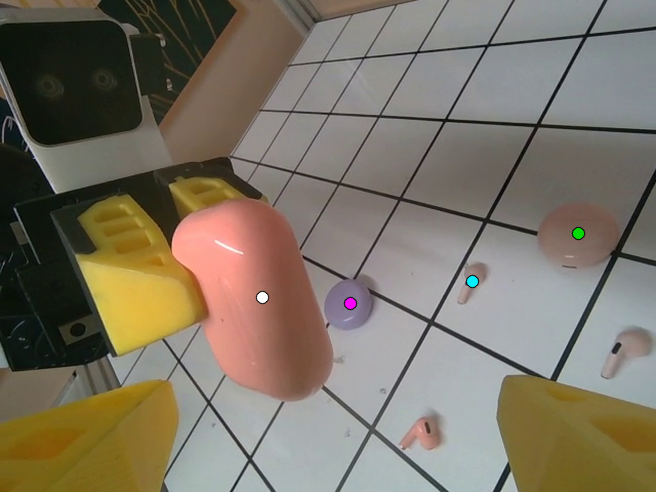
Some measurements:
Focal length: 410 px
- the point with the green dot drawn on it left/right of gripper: right
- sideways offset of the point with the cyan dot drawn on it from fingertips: right by 11.4 cm
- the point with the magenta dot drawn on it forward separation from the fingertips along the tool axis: 25.0 cm
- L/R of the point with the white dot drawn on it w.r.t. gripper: left
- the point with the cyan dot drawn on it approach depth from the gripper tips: 21.5 cm
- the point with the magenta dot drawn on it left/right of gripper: right
